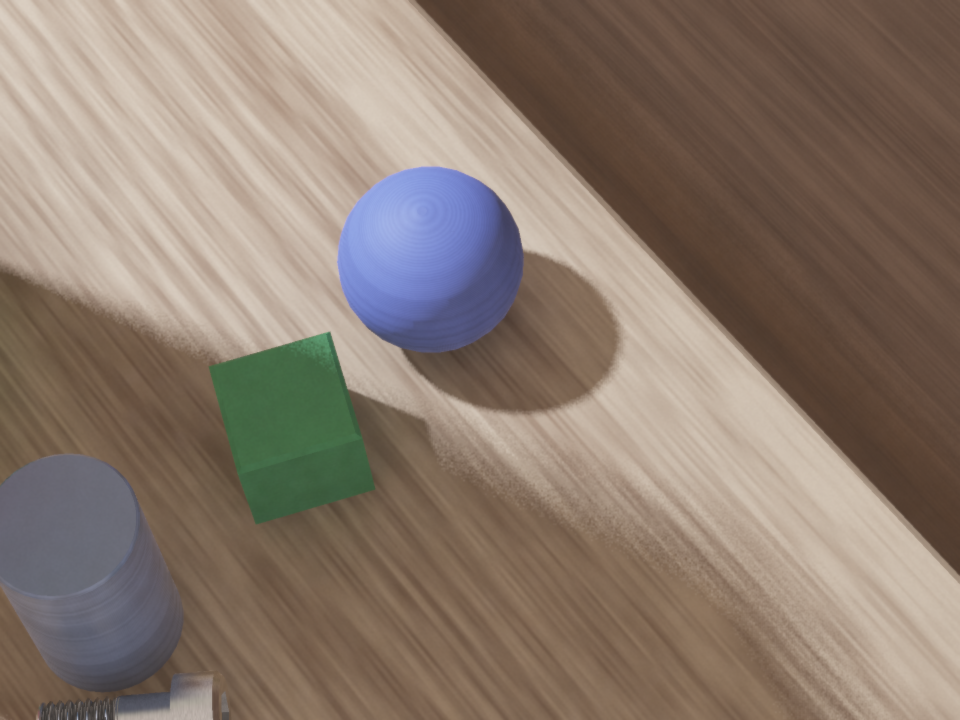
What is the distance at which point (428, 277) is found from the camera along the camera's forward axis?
543 mm

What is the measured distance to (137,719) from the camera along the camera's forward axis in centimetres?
52.3

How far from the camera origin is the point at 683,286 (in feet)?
1.901

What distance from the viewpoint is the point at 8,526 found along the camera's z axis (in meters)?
0.507

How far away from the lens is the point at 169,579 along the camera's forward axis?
53.5cm

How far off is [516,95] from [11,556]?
0.947 metres

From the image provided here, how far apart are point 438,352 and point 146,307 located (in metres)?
0.070

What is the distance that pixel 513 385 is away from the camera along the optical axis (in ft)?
1.868

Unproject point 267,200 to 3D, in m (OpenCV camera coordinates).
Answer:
(-0.048, -0.036, 0.597)

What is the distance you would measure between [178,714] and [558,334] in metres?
0.121

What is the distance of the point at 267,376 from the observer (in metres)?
0.545

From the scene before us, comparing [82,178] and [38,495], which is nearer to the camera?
[38,495]

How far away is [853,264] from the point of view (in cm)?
117.0

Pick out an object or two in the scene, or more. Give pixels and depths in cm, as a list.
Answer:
- cylinder (86, 573): 50.1 cm

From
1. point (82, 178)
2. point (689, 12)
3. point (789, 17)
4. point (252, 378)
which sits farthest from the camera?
point (689, 12)

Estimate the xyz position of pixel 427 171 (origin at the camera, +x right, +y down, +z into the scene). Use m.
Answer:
(-0.011, -0.040, 0.555)

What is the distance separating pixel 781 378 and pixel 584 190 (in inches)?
29.87

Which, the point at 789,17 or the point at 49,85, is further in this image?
the point at 789,17
